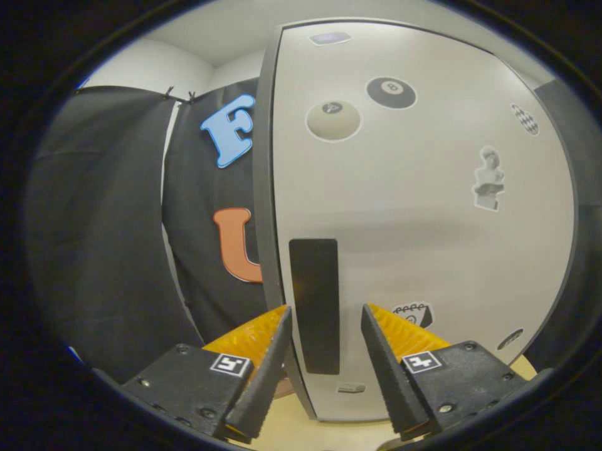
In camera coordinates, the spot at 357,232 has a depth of 13.4 cm.
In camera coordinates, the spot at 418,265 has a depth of 12.4 cm.
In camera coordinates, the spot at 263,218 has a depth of 15.4 cm.
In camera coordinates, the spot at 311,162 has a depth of 14.0 cm.
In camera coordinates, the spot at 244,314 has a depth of 78.0 cm.
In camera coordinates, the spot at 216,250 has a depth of 80.3 cm.
